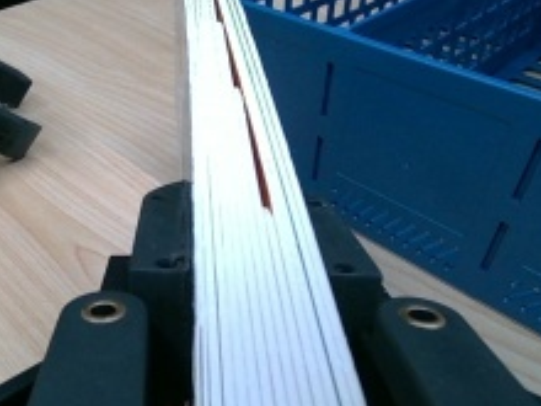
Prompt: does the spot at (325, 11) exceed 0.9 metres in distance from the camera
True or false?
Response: False.

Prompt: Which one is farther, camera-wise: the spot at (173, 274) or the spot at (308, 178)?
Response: spot at (308, 178)

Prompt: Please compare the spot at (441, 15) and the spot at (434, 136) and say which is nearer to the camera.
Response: spot at (434, 136)

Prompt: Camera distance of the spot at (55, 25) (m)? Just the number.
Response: 0.444

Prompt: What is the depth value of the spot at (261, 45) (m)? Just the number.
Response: 0.244

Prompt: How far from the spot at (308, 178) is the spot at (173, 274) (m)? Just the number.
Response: 0.191

